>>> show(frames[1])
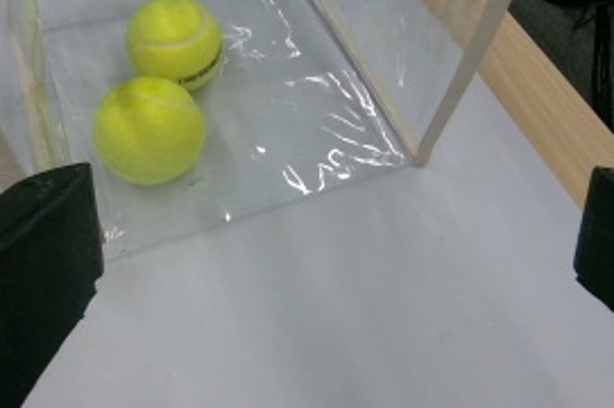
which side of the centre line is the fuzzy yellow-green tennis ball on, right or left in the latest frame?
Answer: Left.
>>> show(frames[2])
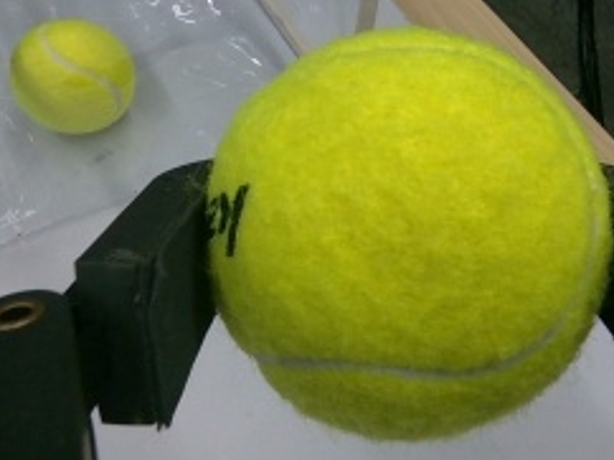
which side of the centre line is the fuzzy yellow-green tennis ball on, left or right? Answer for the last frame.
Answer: Right.
